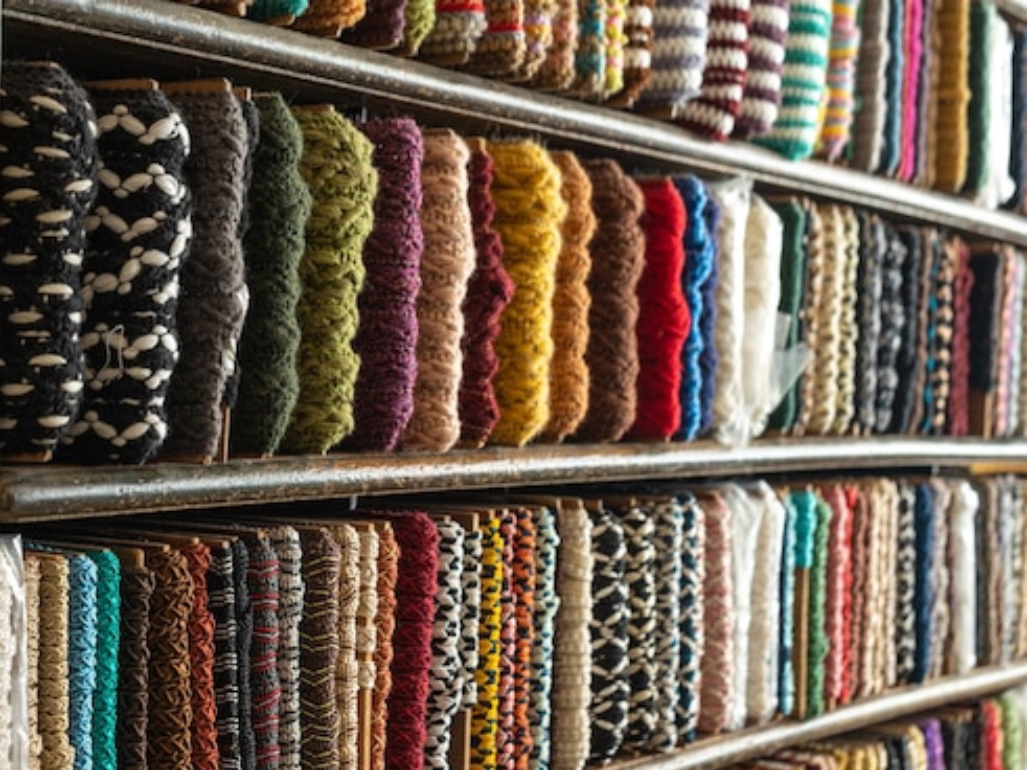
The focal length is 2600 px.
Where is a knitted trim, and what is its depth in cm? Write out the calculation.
Location: (42, 252)
Opposite edges: (34, 448), (47, 68)
Size in the image = √((47 − 34)² + (448 − 68)²) = 380 px
Physical size ≈ 22.0 cm
Depth = focal length × physical size / size in the image = 2600 × 22.0 / 380 = 150.5 cm
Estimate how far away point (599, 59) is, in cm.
195.3
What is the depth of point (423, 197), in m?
1.823
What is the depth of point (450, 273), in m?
1.831
